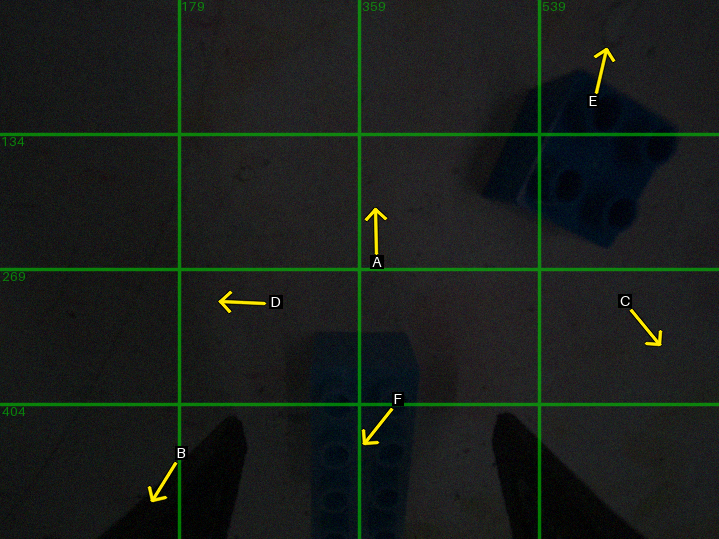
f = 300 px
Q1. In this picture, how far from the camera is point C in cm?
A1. 11.2 centimeters.

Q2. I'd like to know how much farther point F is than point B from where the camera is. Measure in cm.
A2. 2.5 centimeters.

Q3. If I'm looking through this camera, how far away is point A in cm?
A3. 9.3 centimeters.

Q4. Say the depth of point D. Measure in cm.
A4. 9.9 centimeters.

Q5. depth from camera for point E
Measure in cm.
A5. 8.3 centimeters.

